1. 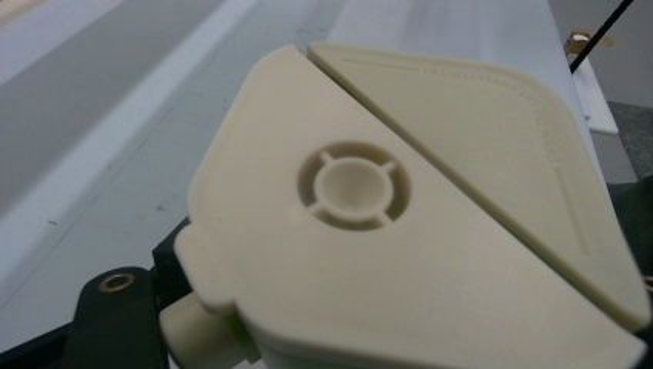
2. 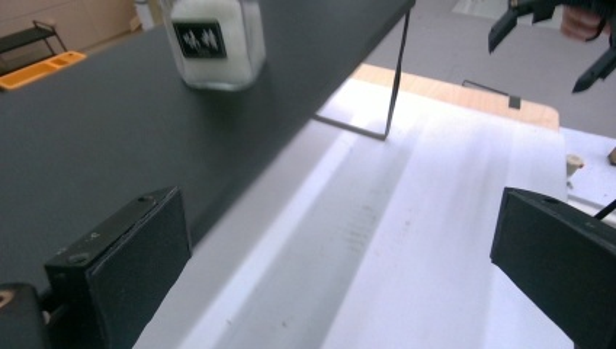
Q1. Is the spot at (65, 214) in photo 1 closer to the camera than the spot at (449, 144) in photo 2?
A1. Yes.

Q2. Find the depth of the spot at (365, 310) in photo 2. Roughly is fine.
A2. Around 29 cm.

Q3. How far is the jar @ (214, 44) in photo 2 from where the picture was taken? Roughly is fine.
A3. Around 19 cm.

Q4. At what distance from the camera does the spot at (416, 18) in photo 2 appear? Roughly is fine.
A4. Around 258 cm.

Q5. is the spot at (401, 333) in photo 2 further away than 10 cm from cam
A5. Yes.

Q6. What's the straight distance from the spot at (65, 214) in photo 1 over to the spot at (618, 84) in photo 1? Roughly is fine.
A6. Around 175 cm.

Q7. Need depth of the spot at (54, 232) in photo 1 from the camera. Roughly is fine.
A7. Around 23 cm.

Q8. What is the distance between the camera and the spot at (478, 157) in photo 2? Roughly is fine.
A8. Around 44 cm.

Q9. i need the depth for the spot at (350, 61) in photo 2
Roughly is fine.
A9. Around 22 cm.

